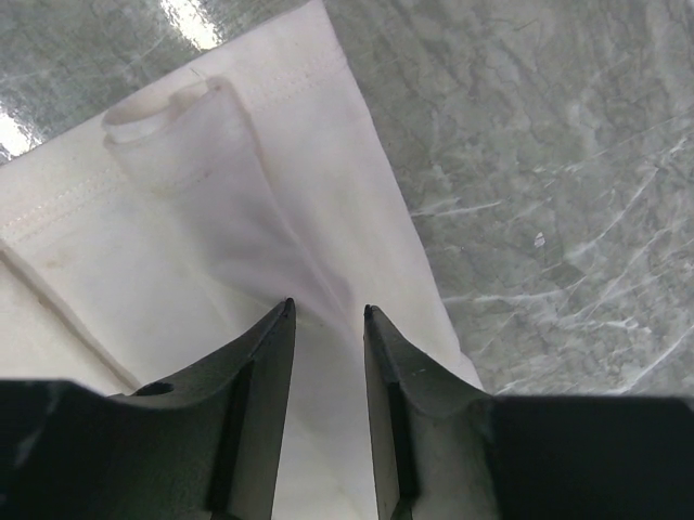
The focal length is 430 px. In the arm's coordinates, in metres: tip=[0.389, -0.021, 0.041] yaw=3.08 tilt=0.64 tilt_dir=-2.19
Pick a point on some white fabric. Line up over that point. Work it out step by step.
White fabric: pixel (244, 192)
Going straight down, the gripper lands at: (310, 289)
Error right in the image: about -0.022 m
Error up in the image: about 0.040 m
Image right, in the arm's axes = (cos(yaw), sin(yaw)) = (cos(3.08), sin(3.08)) = (-0.998, 0.062)
Image up, in the arm's axes = (-sin(yaw), cos(yaw)) = (-0.062, -0.998)
Move = error right * image right + error up * image up = -0.022 * (-0.998, 0.062) + 0.040 * (-0.062, -0.998) = (0.019, -0.041) m
Target = tip + move = (0.389, -0.021) + (0.019, -0.041) = (0.408, -0.062) m
Length of the move = sqrt(0.019^2 + (-0.041)^2) = 0.045 m
Lined up before the move (within 0.02 m)? 0.045 >= 0.02, so no
